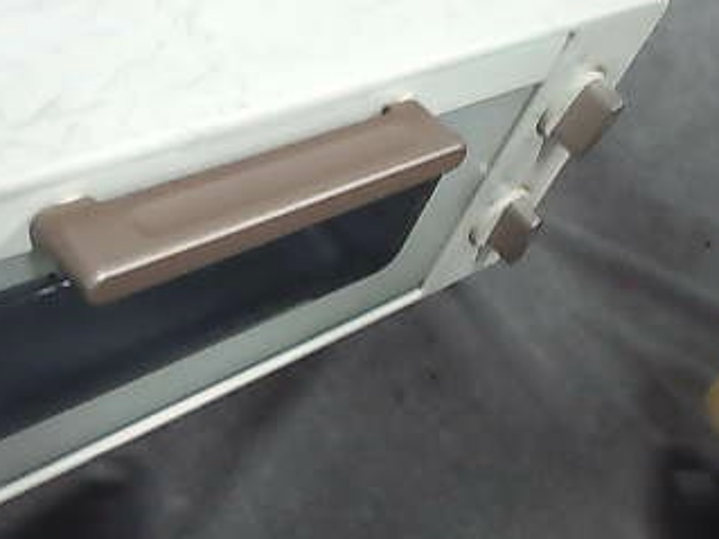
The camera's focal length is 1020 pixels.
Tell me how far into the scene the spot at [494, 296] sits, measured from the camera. 22.3 in
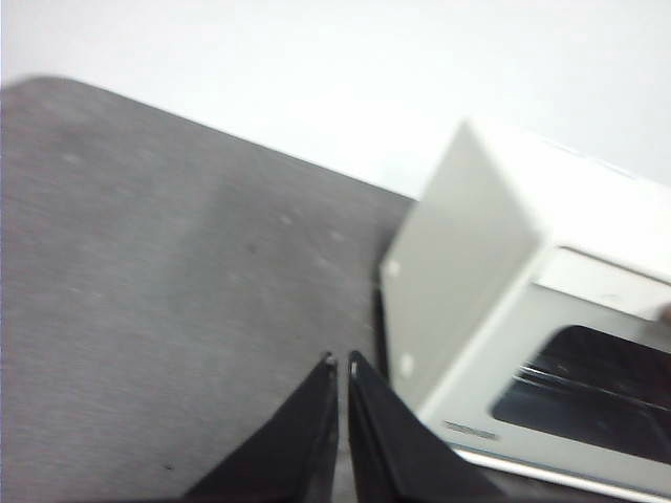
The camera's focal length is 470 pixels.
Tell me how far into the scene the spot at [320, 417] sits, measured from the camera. 3.4 in
